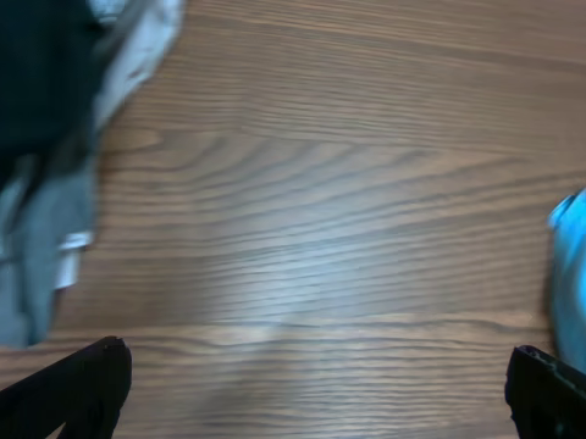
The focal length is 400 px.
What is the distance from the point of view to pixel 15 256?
0.183 meters

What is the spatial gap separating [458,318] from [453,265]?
0.123ft

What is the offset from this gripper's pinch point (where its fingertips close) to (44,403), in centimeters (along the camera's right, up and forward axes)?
(-4.8, 0.2, -2.5)

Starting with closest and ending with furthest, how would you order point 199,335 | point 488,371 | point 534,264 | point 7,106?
point 7,106 → point 199,335 → point 488,371 → point 534,264

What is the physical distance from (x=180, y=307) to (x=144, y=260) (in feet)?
0.117

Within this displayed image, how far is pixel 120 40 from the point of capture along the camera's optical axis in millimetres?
235

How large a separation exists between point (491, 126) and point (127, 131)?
0.877ft

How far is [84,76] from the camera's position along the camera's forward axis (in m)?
0.152

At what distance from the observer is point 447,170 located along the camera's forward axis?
0.291m

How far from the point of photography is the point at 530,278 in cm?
28.3

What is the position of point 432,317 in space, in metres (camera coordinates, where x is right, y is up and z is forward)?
(0.096, -0.067, 0.265)

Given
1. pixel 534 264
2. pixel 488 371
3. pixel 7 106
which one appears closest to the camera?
pixel 7 106

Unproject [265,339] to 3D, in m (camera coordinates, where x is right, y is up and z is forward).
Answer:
(-0.017, -0.074, 0.246)

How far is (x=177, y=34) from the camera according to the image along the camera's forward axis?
0.278m

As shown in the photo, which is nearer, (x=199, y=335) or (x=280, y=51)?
(x=199, y=335)

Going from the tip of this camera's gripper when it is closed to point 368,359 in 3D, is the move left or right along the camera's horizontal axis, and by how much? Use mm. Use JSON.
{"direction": "right", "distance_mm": 43}

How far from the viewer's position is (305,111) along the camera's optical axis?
28.2cm

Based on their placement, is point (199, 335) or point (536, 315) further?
point (536, 315)

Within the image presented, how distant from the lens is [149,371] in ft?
0.764

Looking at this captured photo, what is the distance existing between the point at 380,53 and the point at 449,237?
151 mm

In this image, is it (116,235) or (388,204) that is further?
(388,204)

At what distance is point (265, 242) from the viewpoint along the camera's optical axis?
258 millimetres

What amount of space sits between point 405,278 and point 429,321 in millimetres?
33

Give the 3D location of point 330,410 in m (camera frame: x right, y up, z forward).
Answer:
(0.023, -0.118, 0.243)

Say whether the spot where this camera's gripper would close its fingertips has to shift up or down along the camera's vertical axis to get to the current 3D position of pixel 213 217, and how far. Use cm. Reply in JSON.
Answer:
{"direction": "up", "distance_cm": 3.5}

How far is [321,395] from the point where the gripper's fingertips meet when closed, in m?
0.168

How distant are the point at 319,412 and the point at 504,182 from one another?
21.7 cm
